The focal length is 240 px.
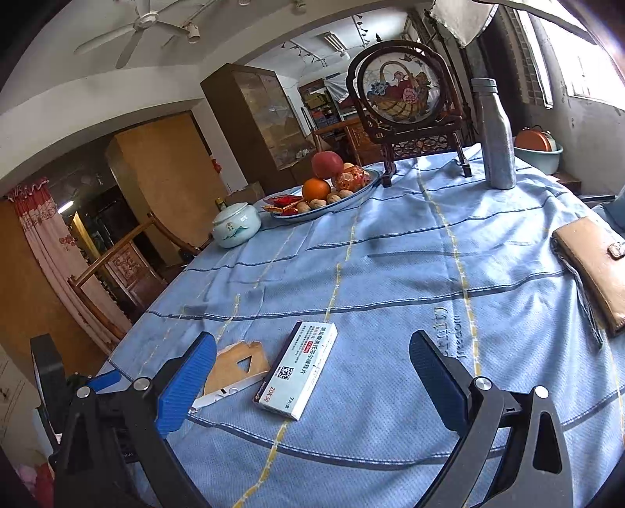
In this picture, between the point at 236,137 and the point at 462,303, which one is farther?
the point at 236,137

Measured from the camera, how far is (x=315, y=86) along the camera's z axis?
4.222m

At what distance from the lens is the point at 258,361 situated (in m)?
0.245

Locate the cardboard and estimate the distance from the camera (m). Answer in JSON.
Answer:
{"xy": [238, 365], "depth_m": 0.249}

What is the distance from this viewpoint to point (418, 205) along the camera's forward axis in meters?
0.406

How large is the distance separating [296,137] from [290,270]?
3.112m

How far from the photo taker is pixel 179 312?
415 millimetres

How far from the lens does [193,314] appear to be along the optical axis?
384mm

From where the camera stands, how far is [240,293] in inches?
15.27

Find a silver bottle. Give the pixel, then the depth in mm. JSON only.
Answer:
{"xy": [494, 137], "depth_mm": 298}

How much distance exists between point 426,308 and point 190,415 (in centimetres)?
27.8

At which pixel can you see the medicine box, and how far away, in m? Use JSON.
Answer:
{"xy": [299, 369], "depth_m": 0.202}

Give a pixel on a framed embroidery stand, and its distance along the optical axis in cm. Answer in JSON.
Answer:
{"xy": [406, 102], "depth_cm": 44.1}

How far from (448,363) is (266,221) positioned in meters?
0.645

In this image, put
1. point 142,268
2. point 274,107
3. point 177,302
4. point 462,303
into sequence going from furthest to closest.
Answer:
1. point 274,107
2. point 142,268
3. point 177,302
4. point 462,303

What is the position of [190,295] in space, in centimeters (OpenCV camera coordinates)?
(-26.4, 6.3, 46.2)

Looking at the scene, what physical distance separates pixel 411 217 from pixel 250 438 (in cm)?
38.6

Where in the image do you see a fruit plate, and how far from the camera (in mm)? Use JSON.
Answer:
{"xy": [337, 205], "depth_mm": 520}

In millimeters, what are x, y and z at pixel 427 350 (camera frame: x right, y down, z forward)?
(48, 36, 91)

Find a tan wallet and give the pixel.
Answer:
[598,266]

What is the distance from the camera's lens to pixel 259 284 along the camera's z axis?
0.388m

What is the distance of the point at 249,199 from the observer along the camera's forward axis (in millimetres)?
2362

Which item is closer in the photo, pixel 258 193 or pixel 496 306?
pixel 496 306
